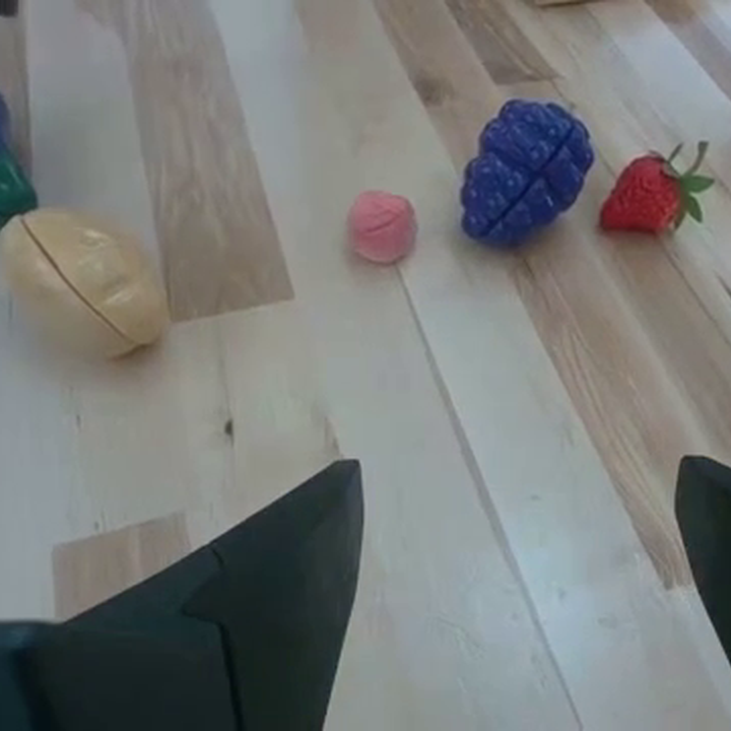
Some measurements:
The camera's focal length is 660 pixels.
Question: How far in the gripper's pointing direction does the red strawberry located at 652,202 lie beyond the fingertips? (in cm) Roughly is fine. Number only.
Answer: 20

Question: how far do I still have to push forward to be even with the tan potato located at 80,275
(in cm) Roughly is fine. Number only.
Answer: 11

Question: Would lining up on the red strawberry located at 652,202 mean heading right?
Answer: Yes.

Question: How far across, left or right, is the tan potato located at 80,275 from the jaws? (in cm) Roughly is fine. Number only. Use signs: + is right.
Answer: -13

